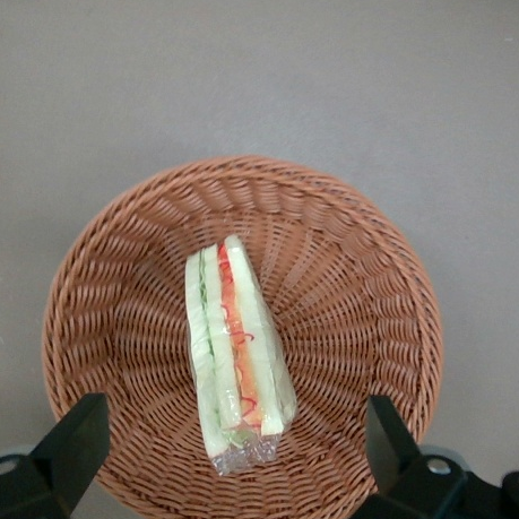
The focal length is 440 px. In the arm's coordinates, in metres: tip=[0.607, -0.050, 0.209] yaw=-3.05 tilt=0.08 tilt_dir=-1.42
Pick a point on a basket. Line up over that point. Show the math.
Basket: at (332, 346)
Where the gripper would land: (254, 327)
Gap right in the image: about 0.060 m
Gap up in the image: about -0.034 m
Image right, in the arm's axes = (cos(yaw), sin(yaw)) = (cos(-3.05), sin(-3.05)) = (-0.996, -0.091)
Image up, in the arm's axes = (-sin(yaw), cos(yaw)) = (0.091, -0.996)
Move = gap right * image right + gap up * image up = 0.060 * (-0.996, -0.091) + (-0.034) * (0.091, -0.996) = (-0.063, 0.028) m
Goal = tip + move = (0.607, -0.050) + (-0.063, 0.028) = (0.544, -0.022) m
Length of the move = sqrt((-0.063)^2 + 0.028^2) = 0.069 m
Lined up before moving (within 0.02 m)? 0.069 >= 0.02, so no
